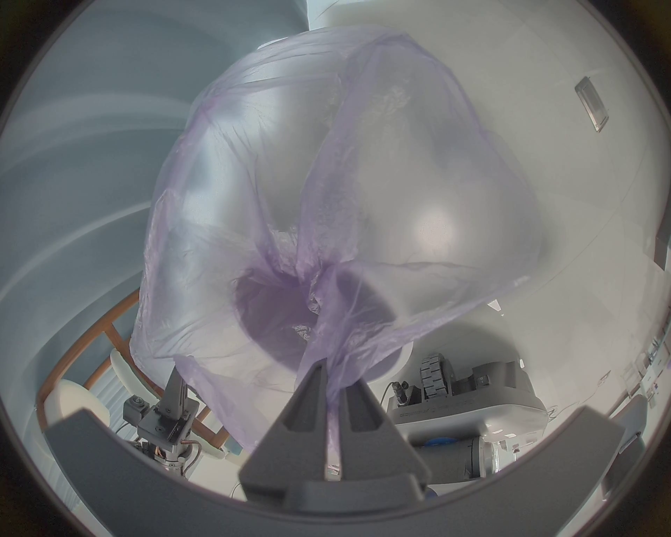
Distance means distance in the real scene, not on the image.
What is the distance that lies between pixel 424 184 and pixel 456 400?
45.1cm

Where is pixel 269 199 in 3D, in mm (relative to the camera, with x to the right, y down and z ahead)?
(-157, -163, 401)

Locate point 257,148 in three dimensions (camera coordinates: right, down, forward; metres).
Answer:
(-0.180, -0.278, 0.352)

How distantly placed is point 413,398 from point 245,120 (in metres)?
0.833

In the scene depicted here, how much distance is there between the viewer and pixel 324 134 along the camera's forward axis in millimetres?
307

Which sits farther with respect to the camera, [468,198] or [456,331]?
[456,331]

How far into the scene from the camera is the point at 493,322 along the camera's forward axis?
1.236 feet

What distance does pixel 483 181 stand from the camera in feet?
0.855

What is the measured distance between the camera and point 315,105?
0.928 feet

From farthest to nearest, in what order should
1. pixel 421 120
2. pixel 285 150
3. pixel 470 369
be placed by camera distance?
pixel 470 369 → pixel 285 150 → pixel 421 120

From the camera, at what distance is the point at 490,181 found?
0.256 m

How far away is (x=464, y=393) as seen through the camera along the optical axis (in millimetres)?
303

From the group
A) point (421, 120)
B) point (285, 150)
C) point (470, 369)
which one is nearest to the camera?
point (421, 120)

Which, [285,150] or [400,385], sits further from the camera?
[400,385]

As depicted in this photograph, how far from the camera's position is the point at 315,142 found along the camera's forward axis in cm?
31.9

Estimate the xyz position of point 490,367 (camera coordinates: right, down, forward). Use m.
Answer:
(0.466, 0.295, 0.394)

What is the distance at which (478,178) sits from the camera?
26.1cm

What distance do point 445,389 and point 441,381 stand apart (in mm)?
21

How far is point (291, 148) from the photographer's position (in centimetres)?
33.5

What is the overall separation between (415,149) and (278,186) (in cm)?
29.5

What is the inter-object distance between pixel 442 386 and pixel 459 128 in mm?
545

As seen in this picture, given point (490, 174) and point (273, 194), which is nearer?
point (490, 174)

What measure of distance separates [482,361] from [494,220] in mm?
445
